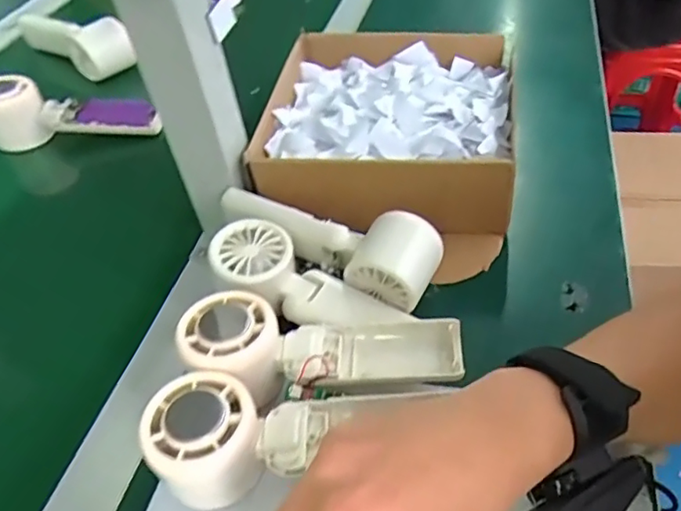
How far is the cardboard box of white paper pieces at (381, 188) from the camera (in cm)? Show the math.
Edges: (243, 158), (514, 158)
Actual size ≈ 23.6 cm
Apparent size = 514 − 243 = 271 px
Focal length ≈ 580 px
Distance = focal length × actual size / apparent size = 580 × 23.6 / 271 = 50.5 cm
